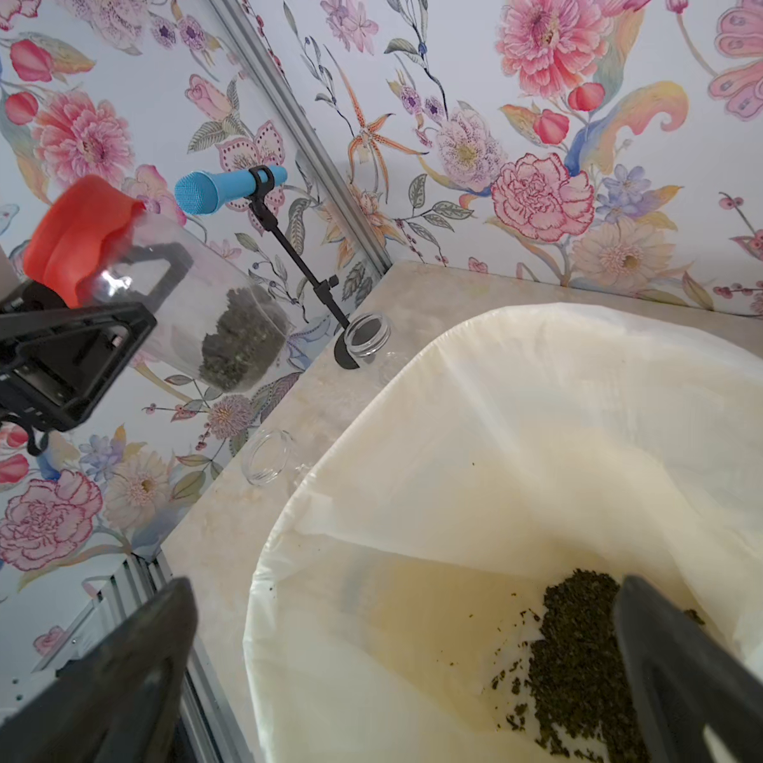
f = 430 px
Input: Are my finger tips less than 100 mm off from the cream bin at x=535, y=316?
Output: no
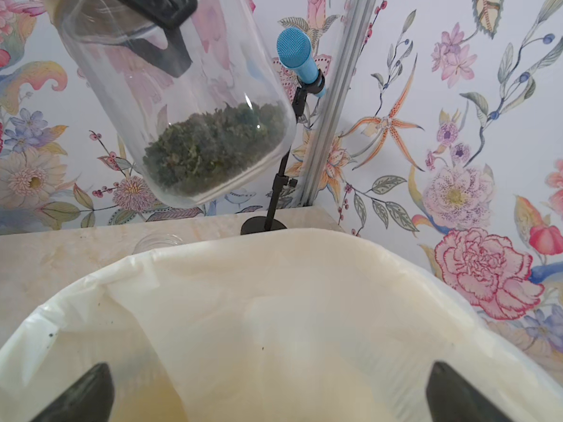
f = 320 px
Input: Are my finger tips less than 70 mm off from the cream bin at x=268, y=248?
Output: no
